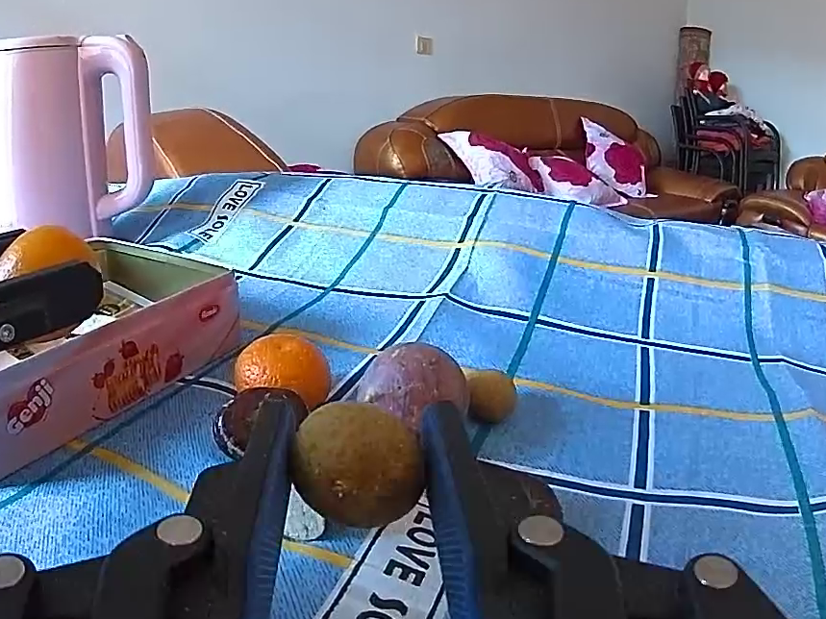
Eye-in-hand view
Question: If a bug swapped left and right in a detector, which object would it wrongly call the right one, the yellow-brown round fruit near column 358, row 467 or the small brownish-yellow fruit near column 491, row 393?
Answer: The yellow-brown round fruit.

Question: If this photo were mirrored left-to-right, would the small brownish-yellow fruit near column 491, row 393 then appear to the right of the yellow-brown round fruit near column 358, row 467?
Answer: No.

